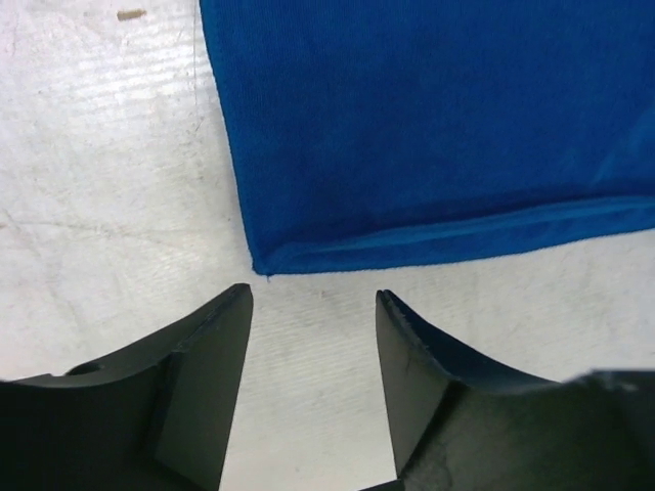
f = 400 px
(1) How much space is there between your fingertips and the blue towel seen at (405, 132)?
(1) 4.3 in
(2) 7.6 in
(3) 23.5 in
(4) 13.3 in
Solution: 1
